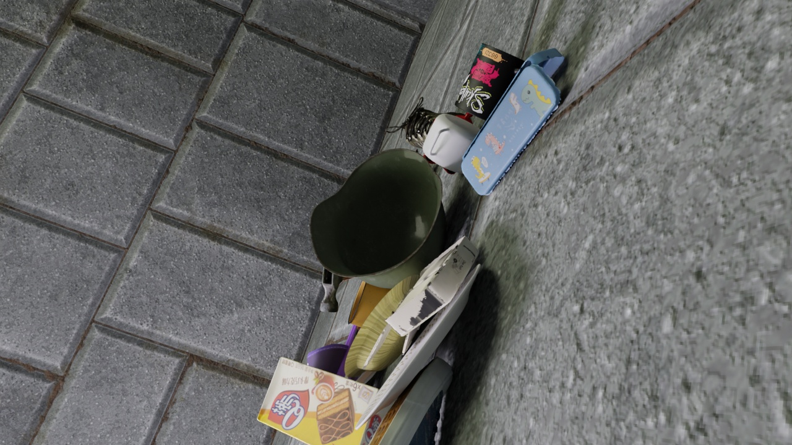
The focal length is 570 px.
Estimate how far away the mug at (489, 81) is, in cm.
84.1
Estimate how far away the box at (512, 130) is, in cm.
75.5
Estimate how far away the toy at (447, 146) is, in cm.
102.4
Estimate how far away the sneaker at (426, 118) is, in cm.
119.4
